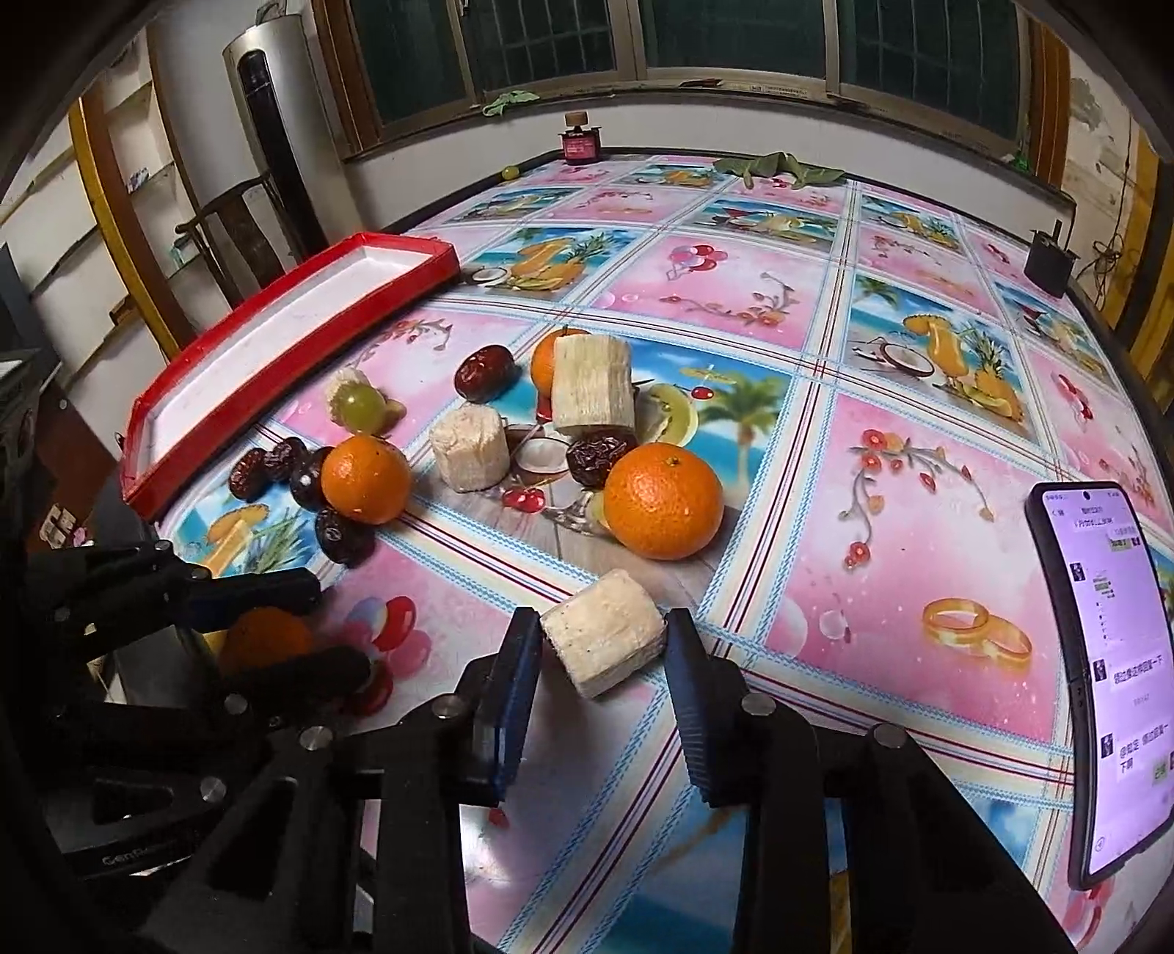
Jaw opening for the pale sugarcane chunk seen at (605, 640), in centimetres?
2.8 cm.
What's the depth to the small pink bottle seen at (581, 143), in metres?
0.517 m.
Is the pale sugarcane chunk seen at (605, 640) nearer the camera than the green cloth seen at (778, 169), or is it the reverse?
The pale sugarcane chunk.
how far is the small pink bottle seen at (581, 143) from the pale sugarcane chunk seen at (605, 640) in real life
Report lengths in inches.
27.8 in.
